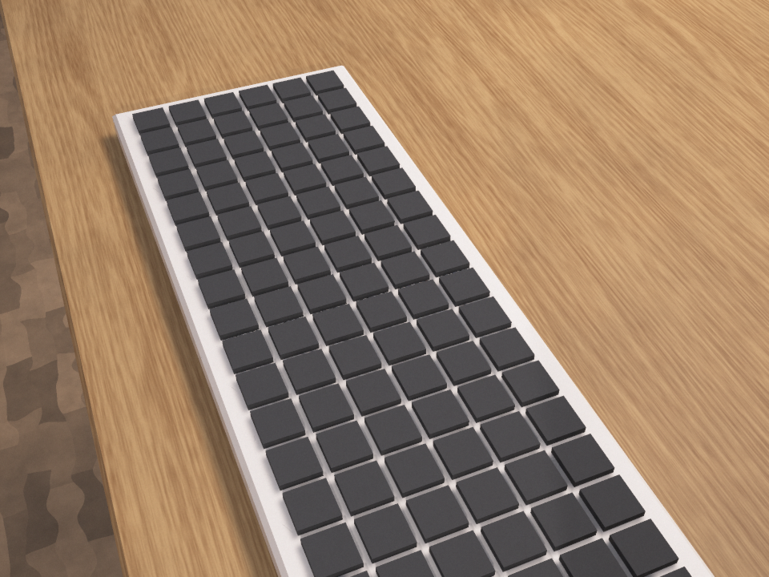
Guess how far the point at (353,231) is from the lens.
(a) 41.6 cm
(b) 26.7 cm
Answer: a
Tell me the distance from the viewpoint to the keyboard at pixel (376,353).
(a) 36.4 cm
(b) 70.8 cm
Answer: a
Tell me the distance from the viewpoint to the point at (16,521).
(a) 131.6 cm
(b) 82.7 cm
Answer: a
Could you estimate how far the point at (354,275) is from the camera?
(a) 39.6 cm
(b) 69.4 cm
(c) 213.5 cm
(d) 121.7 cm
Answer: a
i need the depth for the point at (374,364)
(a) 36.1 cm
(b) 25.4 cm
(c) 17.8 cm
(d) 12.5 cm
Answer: a
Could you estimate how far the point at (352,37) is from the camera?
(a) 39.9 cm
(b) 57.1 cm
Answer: b
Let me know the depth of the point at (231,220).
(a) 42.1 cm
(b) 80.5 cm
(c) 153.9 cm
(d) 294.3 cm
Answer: a
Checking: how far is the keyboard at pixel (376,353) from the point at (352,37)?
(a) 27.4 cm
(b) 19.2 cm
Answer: a
